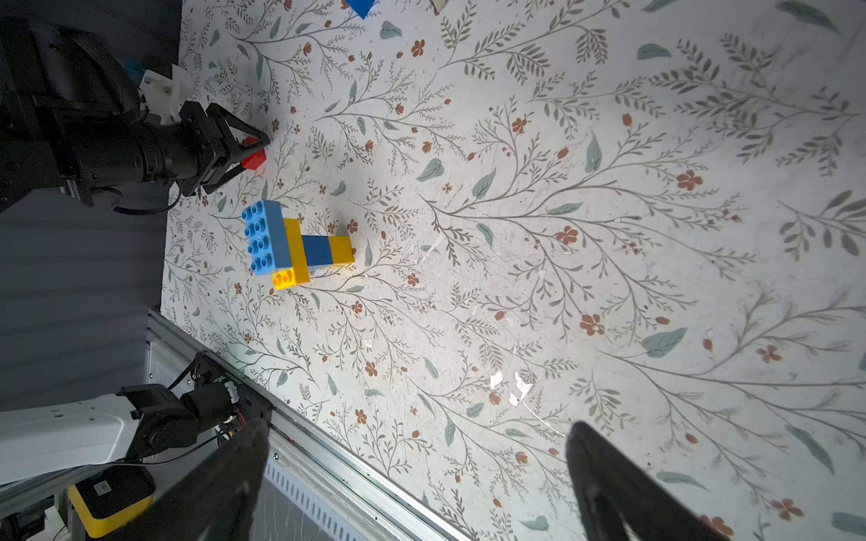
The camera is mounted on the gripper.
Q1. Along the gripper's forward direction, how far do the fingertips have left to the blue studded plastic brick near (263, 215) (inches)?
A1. 8.4

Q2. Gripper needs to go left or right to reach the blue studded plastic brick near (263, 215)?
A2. left

